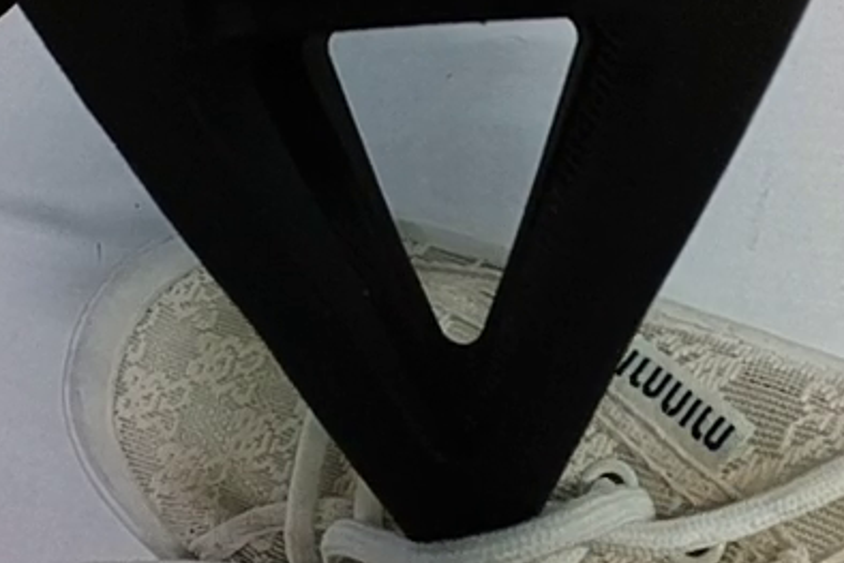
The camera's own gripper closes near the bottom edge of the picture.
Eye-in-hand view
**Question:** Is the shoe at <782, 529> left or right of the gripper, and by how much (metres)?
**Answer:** 0.041 metres right to line up with the shoe at <782, 529>.

